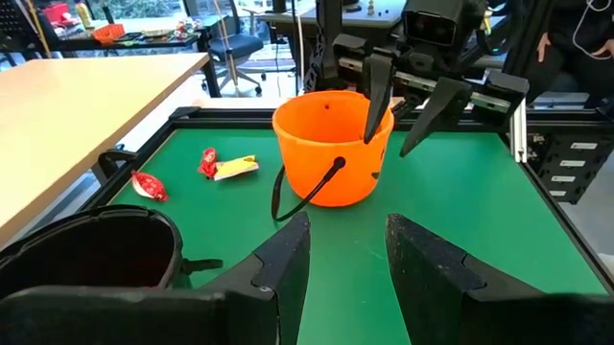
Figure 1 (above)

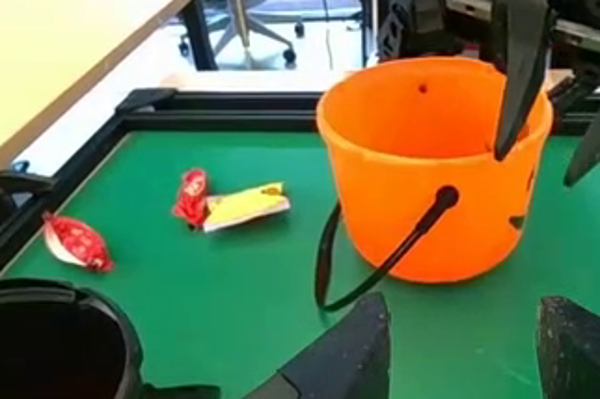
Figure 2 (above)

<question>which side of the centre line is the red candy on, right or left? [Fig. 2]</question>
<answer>Left</answer>
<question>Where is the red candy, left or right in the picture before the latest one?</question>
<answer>Left</answer>
